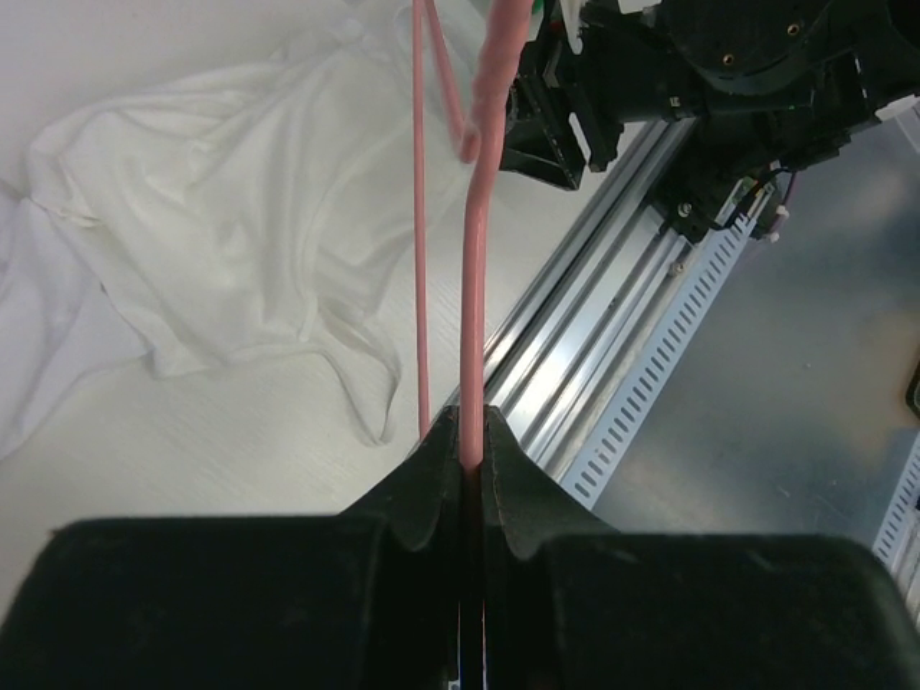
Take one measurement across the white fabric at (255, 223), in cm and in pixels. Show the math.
Physical size ≈ 21.3 cm
Edge pixels: (54, 220), (410, 227)
Size in the image = √((410 − 54)² + (227 − 220)²) = 356 px
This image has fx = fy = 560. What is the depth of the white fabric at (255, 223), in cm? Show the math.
Distance from the camera = focal length × physical size / size in the image = 560 × 21.3 / 356 = 33.5 cm
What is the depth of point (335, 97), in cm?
36.8
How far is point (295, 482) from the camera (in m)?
0.369
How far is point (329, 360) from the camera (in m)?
0.381
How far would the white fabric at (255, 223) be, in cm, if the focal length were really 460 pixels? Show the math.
Distance from the camera = focal length × physical size / size in the image = 460 × 21.3 / 356 = 27.5 cm
